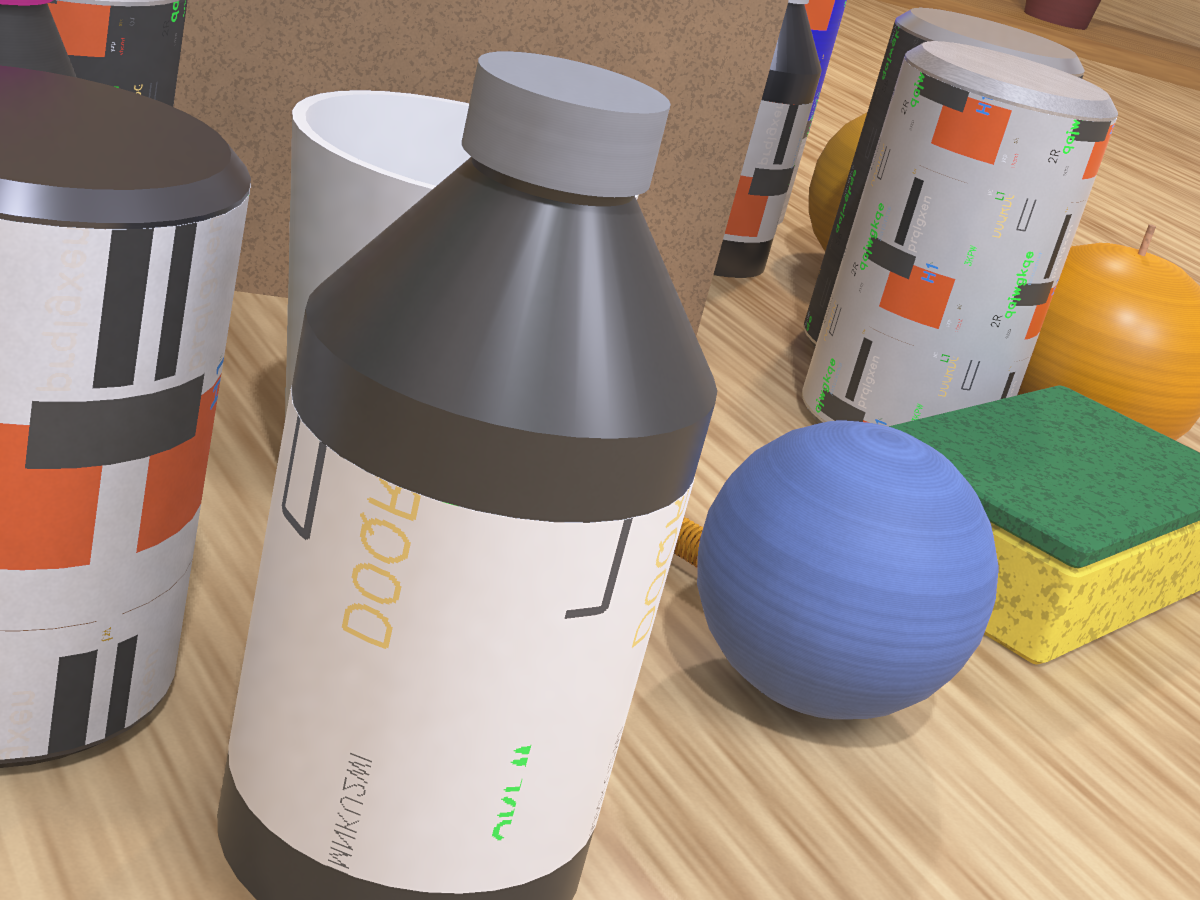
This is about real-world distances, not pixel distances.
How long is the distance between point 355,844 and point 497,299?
9.4 cm

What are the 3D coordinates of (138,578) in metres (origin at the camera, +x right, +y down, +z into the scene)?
(-0.082, 0.023, 0.305)

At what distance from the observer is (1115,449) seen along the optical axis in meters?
0.496

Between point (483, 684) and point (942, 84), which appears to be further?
point (942, 84)

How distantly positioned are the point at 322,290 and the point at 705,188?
0.308 meters

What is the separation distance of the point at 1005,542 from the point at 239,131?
0.258 metres

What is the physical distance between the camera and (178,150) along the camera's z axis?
29.6 cm

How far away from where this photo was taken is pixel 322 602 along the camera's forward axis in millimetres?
269

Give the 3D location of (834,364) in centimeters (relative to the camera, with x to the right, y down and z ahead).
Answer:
(7.4, -2.7, 54.3)

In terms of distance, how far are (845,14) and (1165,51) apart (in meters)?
0.336

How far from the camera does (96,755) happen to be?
31.9cm

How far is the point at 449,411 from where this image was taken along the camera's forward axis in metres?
0.249

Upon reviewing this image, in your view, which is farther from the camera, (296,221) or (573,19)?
(573,19)

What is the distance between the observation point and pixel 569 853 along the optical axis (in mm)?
298

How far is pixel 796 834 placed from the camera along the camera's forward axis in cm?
34.8

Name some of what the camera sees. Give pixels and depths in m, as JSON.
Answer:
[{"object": "can", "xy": [957, 235], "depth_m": 0.508}, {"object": "bottle", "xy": [471, 517], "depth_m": 0.254}]

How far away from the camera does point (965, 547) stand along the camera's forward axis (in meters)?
0.362

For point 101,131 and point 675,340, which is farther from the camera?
point 101,131
